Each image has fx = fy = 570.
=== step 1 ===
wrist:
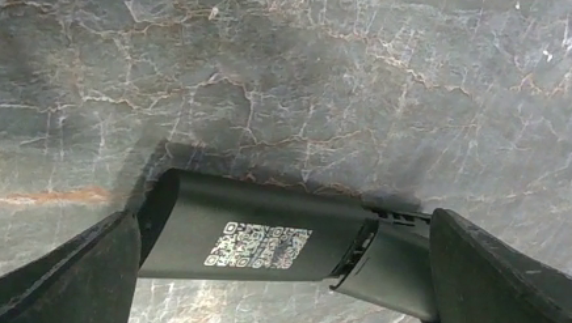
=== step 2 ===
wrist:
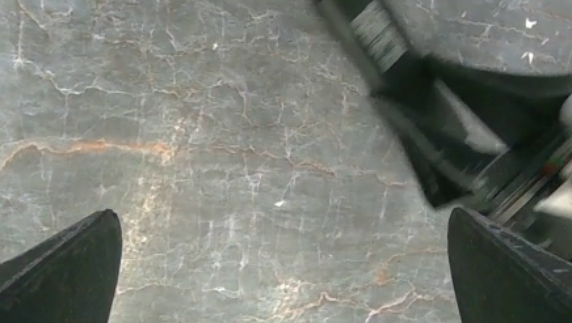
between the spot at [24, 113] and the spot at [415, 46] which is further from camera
the spot at [415, 46]
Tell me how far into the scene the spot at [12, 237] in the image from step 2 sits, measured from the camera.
29.3 cm
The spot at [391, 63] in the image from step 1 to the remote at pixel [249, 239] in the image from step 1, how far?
8.1 cm
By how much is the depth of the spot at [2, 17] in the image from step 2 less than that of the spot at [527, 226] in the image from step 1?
9.3 cm
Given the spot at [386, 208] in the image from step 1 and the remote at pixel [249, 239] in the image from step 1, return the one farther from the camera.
the spot at [386, 208] in the image from step 1
